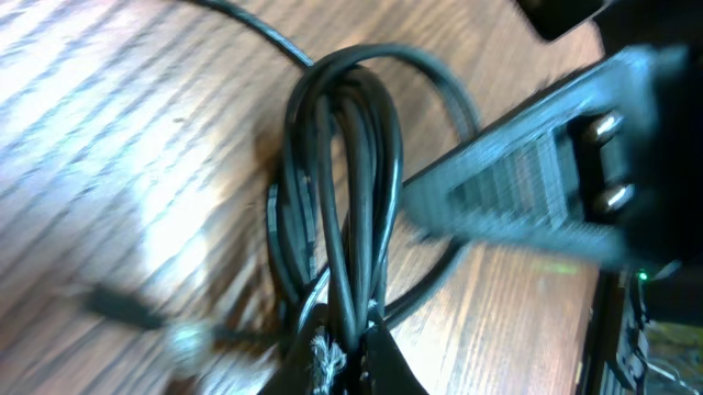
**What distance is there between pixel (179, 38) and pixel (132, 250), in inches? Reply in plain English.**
Close to 3.2 inches.

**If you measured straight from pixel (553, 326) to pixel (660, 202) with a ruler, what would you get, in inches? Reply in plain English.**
Just about 10.1 inches.

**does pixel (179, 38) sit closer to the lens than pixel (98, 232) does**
no

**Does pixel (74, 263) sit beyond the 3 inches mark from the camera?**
yes

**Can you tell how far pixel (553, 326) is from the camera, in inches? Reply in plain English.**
About 12.4 inches from the camera.

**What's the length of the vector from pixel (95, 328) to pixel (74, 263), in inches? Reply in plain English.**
My estimate is 0.9 inches.

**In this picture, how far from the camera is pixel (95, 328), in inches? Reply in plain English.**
Estimated at 4.5 inches.

